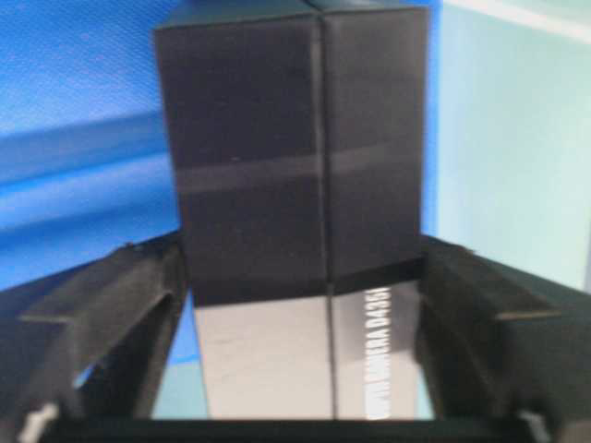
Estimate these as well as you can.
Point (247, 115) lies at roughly 10.6 centimetres from the camera.
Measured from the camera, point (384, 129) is 11.0 centimetres away.
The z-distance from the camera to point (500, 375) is 9.3 centimetres.
